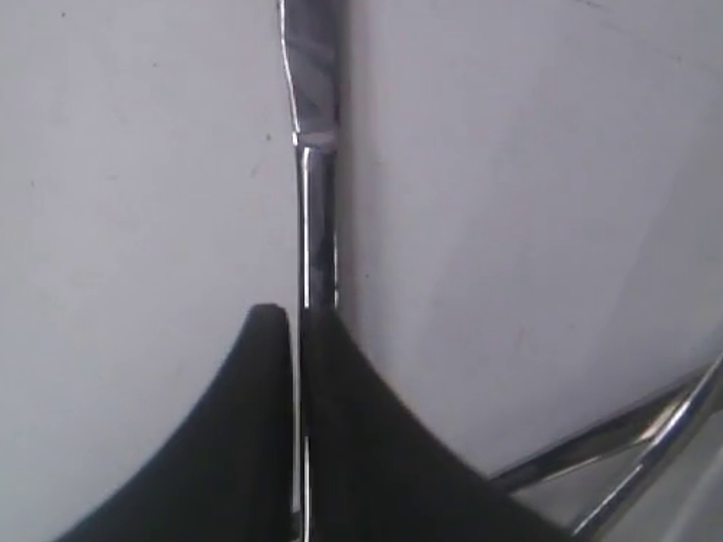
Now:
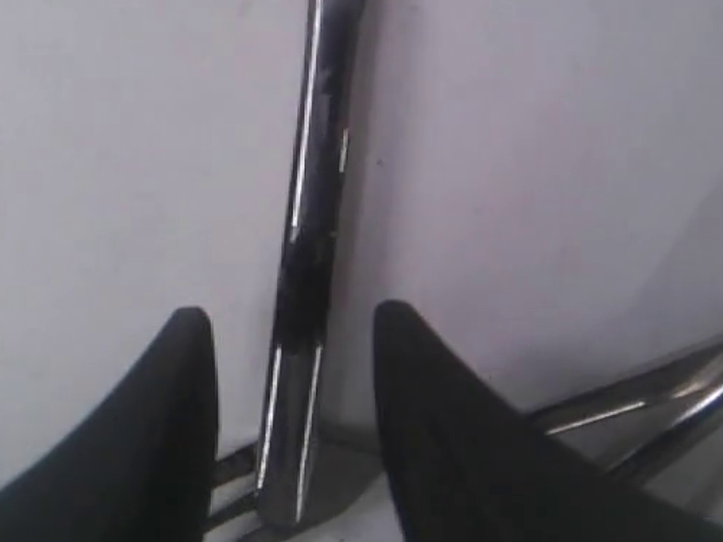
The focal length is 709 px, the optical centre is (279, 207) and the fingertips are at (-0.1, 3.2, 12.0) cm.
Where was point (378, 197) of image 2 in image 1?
[371, 303]
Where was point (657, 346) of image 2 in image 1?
[608, 401]
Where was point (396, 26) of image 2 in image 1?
[364, 175]
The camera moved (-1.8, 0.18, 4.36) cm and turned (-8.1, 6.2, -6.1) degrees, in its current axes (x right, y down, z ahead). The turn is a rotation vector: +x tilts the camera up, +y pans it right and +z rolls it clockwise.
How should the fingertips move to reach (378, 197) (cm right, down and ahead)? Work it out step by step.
Same point in image 1: (371, 303)
Lens distortion: small
With the camera's turn undone = (371, 303) rotated by (8.1, -6.2, 6.1) degrees = (288, 207)
Disparity in x = 288 - 378 = -90 px
Pixels from centre = 288 - 279 = 9 px
Depth = (focal length * move right - pixels from centre * move ahead) / disparity = (709 * (-1.8) - 9 * 4.36) / (-90) = (-1276.2 - 39.24) / (-90) = -1315.44 / (-90) = 14.6 cm
Right of the camera = (x - centre x) * depth / focal length = (378 - 279) * 14.6 / 709 = 2.0 cm
Down from the camera = (y - centre y) * depth / focal length = (197 - 207) * 14.6 / 709 = -0.2 cm
Offset = (right, down, depth) - fingertips = (2.0, -0.2, 14.6) - (-0.1, 3.2, 12.0) = (2.1, -3.4, 2.6) cm
Would closing now pinch that exact spot? no
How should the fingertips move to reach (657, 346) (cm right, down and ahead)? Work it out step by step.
Same point in image 1: (608, 401)
Lens distortion: small
With the camera's turn undone = (608, 401) rotated by (8.1, -6.2, 6.1) degrees = (495, 318)
Disparity in x = 495 - 657 = -162 px
Pixels from centre = 495 - 279 = 216 px
Depth = (focal length * move right - pixels from centre * move ahead) / disparity = (709 * (-1.8) - 216 * 4.36) / (-162) = (-1276.2 - 941.76) / (-162) = -2217.96 / (-162) = 13.7 cm
Right of the camera = (x - centre x) * depth / focal length = (657 - 279) * 13.7 / 709 = 7.3 cm
Down from the camera = (y - centre y) * depth / focal length = (346 - 207) * 13.7 / 709 = 2.7 cm
Offset = (right, down, depth) - fingertips = (7.3, 2.7, 13.7) - (-0.1, 3.2, 12.0) = (7.4, -0.5, 1.7) cm
Would closing now pinch that exact spot? no
